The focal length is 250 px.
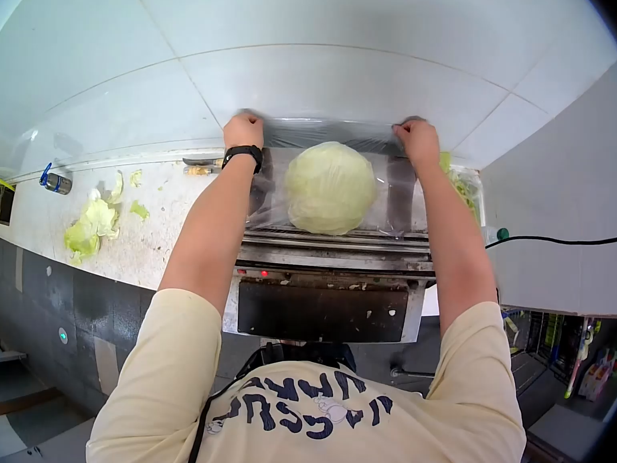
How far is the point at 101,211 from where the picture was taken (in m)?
0.679

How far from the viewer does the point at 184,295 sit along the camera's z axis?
8.92 inches

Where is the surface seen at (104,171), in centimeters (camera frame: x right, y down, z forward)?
(-81.2, -24.2, 71.9)

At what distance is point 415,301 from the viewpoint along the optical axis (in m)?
0.544

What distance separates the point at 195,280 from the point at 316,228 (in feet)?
0.784

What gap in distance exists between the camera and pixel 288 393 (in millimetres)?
294

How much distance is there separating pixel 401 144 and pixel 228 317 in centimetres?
55.5

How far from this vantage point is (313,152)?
0.414 meters

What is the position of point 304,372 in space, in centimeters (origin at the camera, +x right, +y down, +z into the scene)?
(-0.2, 22.1, 34.2)

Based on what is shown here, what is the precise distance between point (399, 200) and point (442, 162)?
0.213 m

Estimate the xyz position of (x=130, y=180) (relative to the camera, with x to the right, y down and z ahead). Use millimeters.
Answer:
(-634, -183, 701)

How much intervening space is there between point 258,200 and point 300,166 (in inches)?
5.58

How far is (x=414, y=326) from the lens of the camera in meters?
0.540

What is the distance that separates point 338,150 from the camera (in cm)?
41.1

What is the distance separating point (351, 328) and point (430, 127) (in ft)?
1.511

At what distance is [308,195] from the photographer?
0.416m

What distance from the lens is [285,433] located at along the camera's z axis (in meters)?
0.197

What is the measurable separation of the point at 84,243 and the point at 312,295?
0.893m
